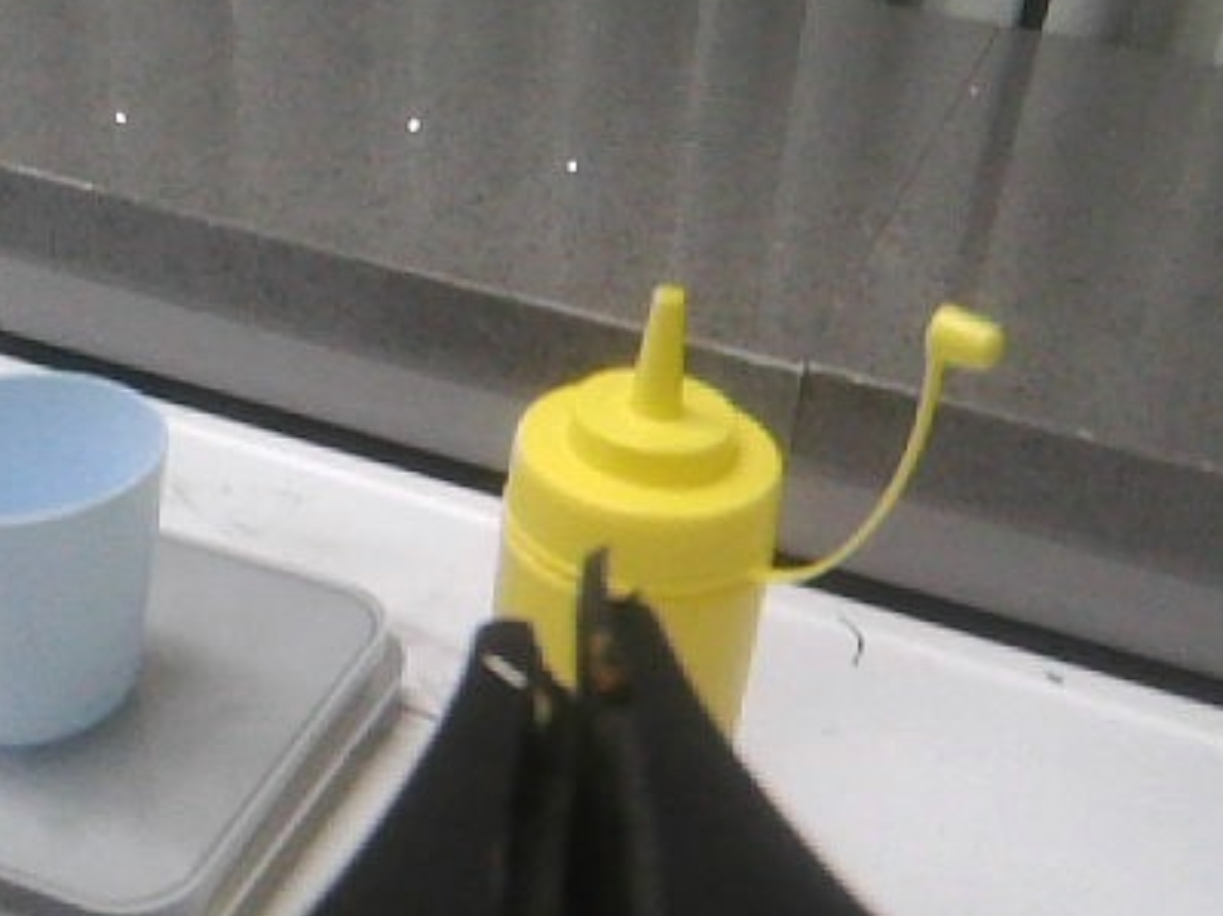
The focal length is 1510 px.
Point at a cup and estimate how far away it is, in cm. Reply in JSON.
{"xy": [16, 552], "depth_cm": 36.5}
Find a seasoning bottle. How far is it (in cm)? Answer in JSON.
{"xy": [648, 507], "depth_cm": 32.1}
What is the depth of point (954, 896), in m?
0.445
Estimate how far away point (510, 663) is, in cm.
10.4
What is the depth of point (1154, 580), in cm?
54.1
